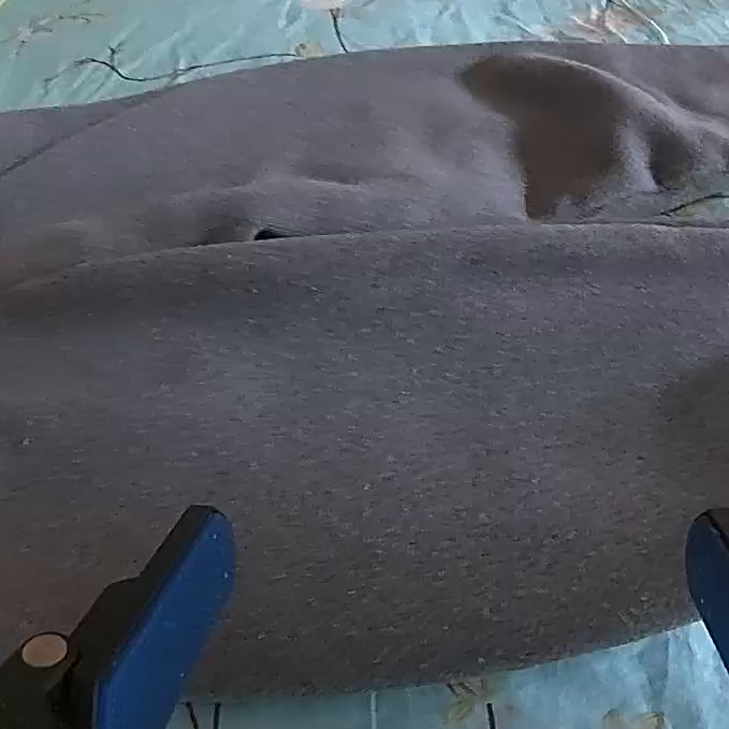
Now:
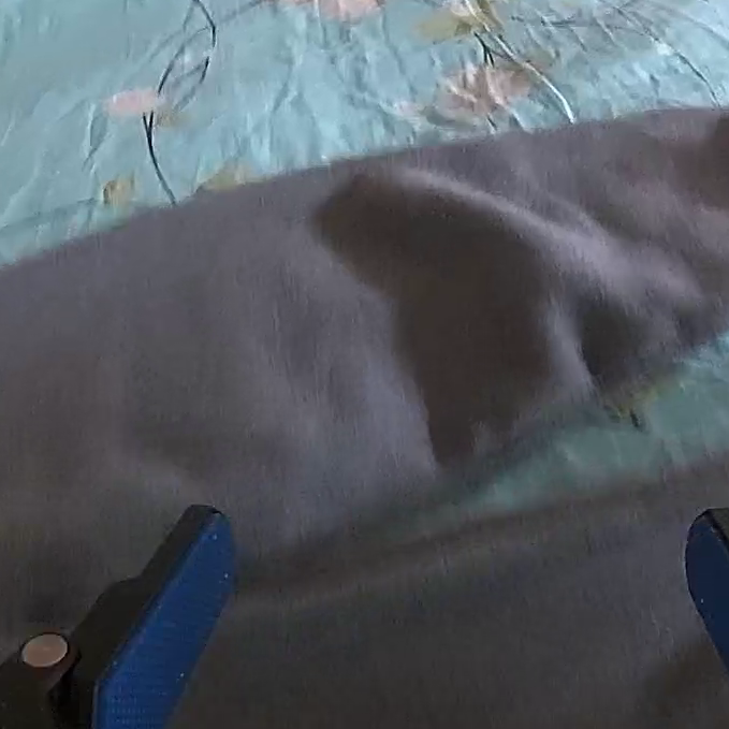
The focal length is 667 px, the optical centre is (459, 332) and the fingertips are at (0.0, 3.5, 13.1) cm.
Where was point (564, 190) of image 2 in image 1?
[653, 82]
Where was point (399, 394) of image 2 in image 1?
[507, 173]
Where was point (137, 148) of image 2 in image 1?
[325, 27]
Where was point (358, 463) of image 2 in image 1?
[469, 199]
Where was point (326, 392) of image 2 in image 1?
[453, 160]
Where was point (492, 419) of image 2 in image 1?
[573, 195]
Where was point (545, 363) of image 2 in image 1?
[619, 164]
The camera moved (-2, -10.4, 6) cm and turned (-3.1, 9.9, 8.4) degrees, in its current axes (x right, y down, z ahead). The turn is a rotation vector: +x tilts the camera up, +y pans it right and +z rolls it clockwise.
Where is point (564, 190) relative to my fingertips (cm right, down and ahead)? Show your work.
In image 1: (653, 82)
Lens distortion: too large to triangulate
Depth by eye ≈ 28.0 cm
Right of the camera ≈ 4.5 cm
Down from the camera ≈ -6.1 cm
Offset = (right, down, depth) - fingertips = (4.5, -6.1, 28.0) - (0.0, 3.5, 13.1) = (4.5, -9.6, 14.9) cm
Between the fingers? no
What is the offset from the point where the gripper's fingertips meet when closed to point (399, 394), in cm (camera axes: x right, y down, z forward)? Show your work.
In image 1: (507, 173)
Lens distortion: small
Corrected for the turn = (507, 173) rotated by (3.1, -9.9, -8.4) degrees = (365, 136)
Parallax in y = 136 - 394 = -258 px
Pixels from centre = 136 - 332 = -196 px
Depth = (focal length · move down - pixels from centre · move ahead) / parallax = (667 · (-10.4) - (-196) · 6) / (-258) = (-6936.8 - (-1176)) / (-258) = -5760.8 / (-258) = 22.3 cm
Right of the camera = (x - centre x) · depth / focal length = (399 - 459) · 22.3 / 667 = -2.0 cm
Down from the camera = (y - centre y) · depth / focal length = (394 - 332) · 22.3 / 667 = 2.1 cm
Offset = (right, down, depth) - fingertips = (-2.0, 2.1, 22.3) - (0.0, 3.5, 13.1) = (-2.0, -1.4, 9.2) cm
Between the fingers? no
